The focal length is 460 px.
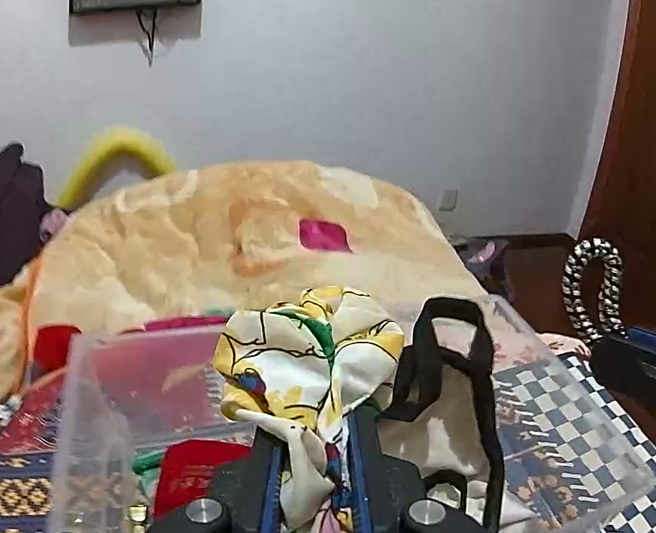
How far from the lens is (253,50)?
1.357 meters

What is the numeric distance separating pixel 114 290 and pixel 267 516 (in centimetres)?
61.0

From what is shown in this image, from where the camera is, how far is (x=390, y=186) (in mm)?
920

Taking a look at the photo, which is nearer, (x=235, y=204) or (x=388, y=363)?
(x=388, y=363)

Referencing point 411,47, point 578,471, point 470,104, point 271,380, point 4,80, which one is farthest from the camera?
point 470,104

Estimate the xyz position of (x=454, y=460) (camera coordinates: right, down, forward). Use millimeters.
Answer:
(58, 87, 193)

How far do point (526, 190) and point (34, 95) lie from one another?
2057mm

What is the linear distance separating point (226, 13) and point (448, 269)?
1072mm

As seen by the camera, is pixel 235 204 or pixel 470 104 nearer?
pixel 235 204

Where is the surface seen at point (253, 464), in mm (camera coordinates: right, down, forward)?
(-16, 42, 92)

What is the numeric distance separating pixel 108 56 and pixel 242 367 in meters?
1.432

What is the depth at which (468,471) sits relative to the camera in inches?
7.49

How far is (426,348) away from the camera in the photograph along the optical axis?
7.18 inches

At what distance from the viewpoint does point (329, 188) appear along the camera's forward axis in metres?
0.825

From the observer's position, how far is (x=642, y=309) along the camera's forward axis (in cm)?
176.8

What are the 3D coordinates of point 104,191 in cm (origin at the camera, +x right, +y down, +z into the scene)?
(-72.7, -25.7, 138.2)

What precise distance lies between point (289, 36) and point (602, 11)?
1.558 meters

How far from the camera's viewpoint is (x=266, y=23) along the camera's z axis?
4.355 ft

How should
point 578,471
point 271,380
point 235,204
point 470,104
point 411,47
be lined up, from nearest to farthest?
point 271,380 < point 578,471 < point 235,204 < point 411,47 < point 470,104

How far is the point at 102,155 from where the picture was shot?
1.317 meters

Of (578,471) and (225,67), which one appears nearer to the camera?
(578,471)

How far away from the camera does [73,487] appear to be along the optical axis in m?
0.147

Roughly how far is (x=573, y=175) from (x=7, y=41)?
248.0cm
